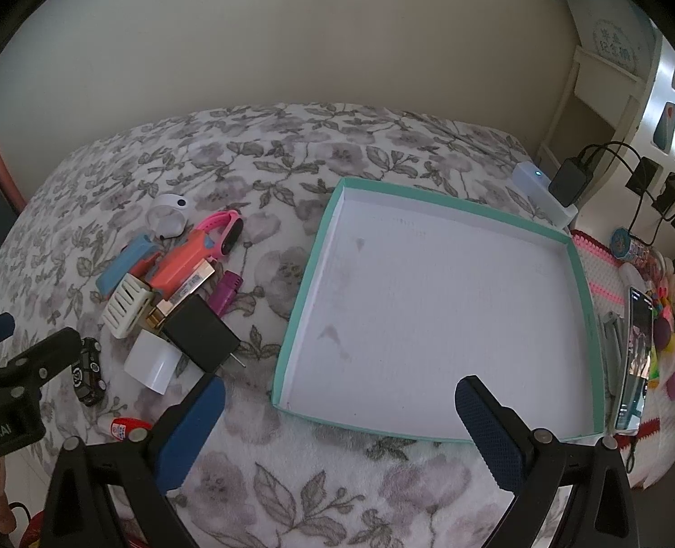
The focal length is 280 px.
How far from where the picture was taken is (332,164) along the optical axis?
348mm

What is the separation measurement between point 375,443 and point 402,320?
0.103m

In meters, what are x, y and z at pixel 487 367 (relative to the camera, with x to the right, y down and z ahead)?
(0.128, 0.078, 0.202)

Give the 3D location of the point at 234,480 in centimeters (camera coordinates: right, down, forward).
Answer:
(-7.7, 15.2, 15.3)

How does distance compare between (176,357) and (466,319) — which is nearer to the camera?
(176,357)

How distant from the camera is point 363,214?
29.3 cm

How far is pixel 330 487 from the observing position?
15.5 cm

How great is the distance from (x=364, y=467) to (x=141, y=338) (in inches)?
8.15

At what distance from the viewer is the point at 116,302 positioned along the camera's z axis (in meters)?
0.184

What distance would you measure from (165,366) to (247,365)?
71mm

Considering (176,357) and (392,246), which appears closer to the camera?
(176,357)

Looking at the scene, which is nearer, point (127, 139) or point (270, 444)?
point (270, 444)

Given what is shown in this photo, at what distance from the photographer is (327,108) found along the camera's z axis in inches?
18.10

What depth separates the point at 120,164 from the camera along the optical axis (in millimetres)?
406

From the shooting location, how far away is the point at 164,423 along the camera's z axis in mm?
64

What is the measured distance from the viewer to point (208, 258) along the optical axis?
0.835 ft

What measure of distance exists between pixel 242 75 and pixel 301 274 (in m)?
0.506

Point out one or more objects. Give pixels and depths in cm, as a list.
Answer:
- teal-rimmed tray [306,288]: 21.7 cm
- white power box [542,189]: 31.1 cm
